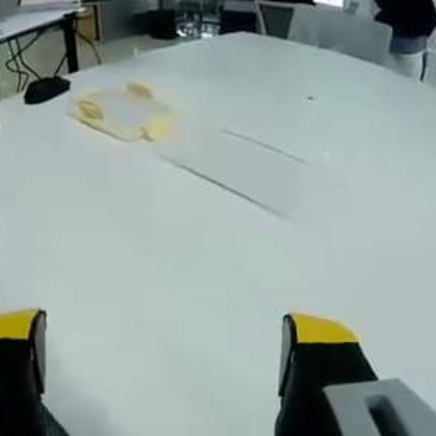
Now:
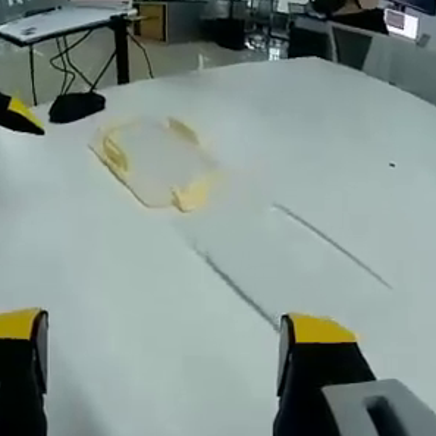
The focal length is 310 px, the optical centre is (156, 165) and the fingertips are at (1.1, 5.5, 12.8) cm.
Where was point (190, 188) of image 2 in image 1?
[153, 126]
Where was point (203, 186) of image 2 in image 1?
[163, 123]
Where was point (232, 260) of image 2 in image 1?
[197, 163]
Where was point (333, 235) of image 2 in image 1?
[276, 145]
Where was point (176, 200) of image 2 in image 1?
[145, 134]
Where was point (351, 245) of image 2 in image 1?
[288, 150]
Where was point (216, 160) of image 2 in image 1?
[170, 107]
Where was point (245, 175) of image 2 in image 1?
[195, 114]
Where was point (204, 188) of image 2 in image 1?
[164, 124]
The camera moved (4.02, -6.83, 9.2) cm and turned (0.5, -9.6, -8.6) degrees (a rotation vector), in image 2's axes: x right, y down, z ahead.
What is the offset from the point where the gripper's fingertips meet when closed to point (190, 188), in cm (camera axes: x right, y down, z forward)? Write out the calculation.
Same point in image 1: (153, 126)
Lens distortion: small
With the camera's turn undone = (153, 126) rotated by (-0.5, 9.6, 8.6) degrees = (211, 132)
Shift in y = 132 − 188 = -56 px
Pixels from centre = 132 − 165 = -33 px
Depth = (focal length × move down − pixels from centre × move ahead) ÷ shift = (310 × (-6.83) − (-33) × 9.2) ÷ (-56) = (-2117.3 − (-303.6)) ÷ (-56) = -1813.7 ÷ (-56) = 32.4 cm
Right of the camera = (x − centre x) × depth ÷ focal length = (190 − 156) × 32.4 ÷ 310 = 3.6 cm
Down from the camera = (y − centre y) × depth ÷ focal length = (188 − 165) × 32.4 ÷ 310 = 2.4 cm
Offset = (right, down, depth) − fingertips = (3.6, 2.4, 32.4) − (1.1, 5.5, 12.8) = (2.5, -3.1, 19.6) cm
Between the fingers? no
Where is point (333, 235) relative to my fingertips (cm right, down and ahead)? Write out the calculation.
Same point in image 1: (276, 145)
Lens distortion: too large to triangulate
Depth ≈ 26.4 cm
Right of the camera ≈ 17.4 cm
Down from the camera ≈ 6.9 cm
Offset = (right, down, depth) − fingertips = (17.4, 6.9, 26.4) − (1.1, 5.5, 12.8) = (16.3, 1.4, 13.6) cm
Between the fingers? no
